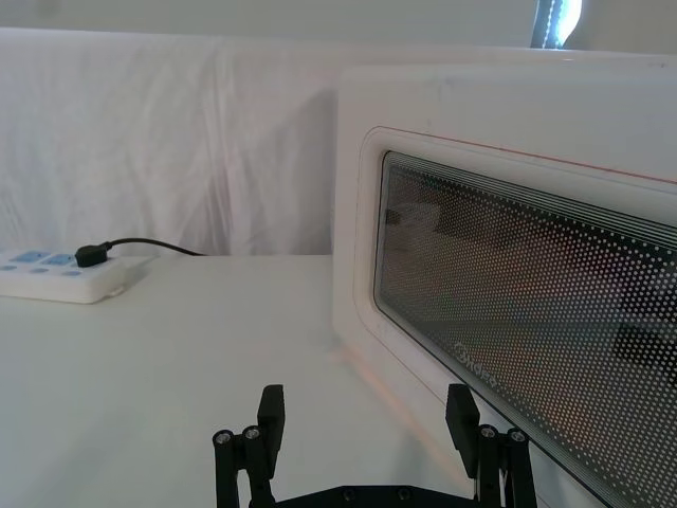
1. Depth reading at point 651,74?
0.150 m
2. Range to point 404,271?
0.310 m
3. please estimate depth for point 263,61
0.591 m
